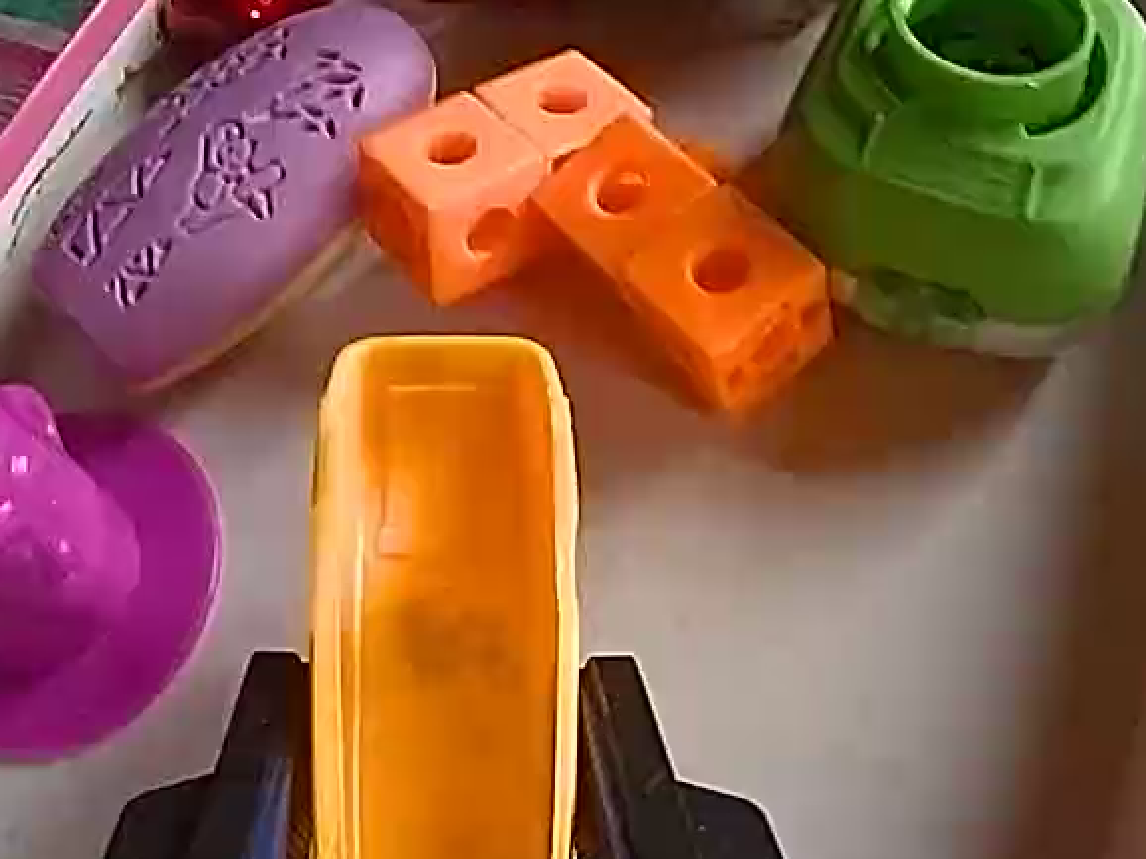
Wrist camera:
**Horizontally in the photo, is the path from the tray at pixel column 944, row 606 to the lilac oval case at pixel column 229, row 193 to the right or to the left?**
Left.

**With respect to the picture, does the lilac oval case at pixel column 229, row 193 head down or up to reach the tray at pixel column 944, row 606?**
Down.

